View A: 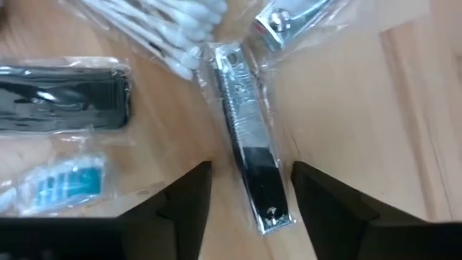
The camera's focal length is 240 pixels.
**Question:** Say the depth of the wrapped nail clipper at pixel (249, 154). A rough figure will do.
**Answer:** Somewhere near 10 cm.

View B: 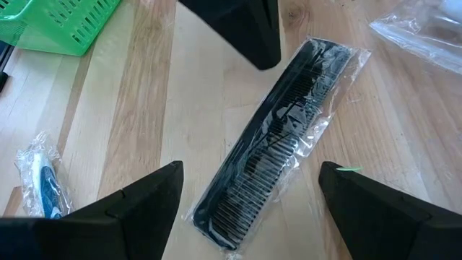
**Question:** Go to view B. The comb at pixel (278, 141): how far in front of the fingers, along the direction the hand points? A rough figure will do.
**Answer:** 2 cm along the approach axis.

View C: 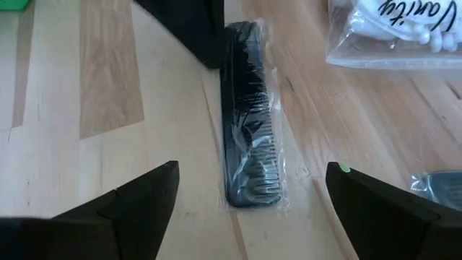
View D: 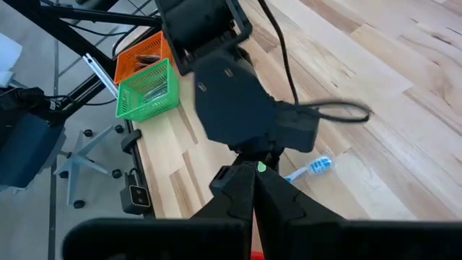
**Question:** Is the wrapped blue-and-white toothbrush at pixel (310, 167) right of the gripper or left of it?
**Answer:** Looks like right.

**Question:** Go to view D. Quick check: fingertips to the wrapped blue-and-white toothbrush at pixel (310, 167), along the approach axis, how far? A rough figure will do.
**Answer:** Around 23 cm forward.

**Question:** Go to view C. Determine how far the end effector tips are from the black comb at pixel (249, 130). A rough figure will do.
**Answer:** Around 4 cm, I'd say.

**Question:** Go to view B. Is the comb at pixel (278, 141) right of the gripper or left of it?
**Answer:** Easy: right.

